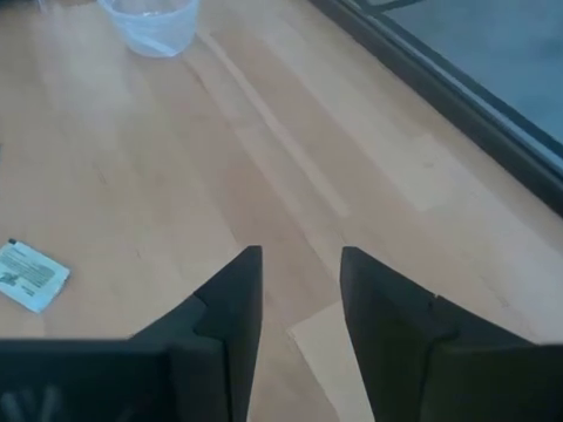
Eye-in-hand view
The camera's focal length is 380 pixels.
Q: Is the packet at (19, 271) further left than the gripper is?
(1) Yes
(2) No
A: (1) Yes
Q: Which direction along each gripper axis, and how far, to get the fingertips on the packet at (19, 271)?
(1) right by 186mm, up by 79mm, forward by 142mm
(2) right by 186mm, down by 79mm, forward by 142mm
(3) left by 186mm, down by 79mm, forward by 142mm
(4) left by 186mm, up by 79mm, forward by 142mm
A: (3) left by 186mm, down by 79mm, forward by 142mm
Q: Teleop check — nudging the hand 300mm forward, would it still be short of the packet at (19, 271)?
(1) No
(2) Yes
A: (1) No
